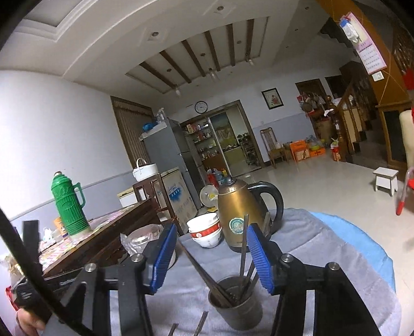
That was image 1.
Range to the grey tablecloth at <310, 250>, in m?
0.33
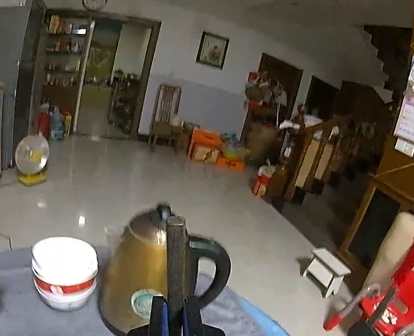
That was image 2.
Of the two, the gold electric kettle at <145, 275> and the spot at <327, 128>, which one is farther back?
spot at <327, 128>
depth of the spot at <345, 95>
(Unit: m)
5.26
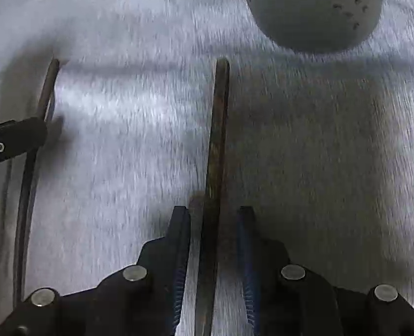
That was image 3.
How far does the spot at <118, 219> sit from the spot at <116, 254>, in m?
0.02
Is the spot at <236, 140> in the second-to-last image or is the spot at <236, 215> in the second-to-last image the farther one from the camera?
spot at <236, 140> in the second-to-last image
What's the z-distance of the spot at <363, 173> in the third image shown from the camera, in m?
0.12
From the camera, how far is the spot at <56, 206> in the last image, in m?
0.17
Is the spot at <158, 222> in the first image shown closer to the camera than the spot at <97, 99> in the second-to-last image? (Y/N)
Y
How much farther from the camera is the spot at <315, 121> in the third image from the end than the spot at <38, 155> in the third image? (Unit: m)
3.88
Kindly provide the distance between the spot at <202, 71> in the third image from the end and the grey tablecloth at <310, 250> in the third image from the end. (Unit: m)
4.03
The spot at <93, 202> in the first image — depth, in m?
1.55
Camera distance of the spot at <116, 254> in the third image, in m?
0.15
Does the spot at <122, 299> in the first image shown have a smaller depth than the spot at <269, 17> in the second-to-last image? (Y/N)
Y
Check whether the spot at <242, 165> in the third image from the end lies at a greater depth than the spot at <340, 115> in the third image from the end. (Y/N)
Y
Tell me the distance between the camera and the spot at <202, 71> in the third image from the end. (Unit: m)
3.46
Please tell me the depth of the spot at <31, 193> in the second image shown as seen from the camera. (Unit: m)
2.01
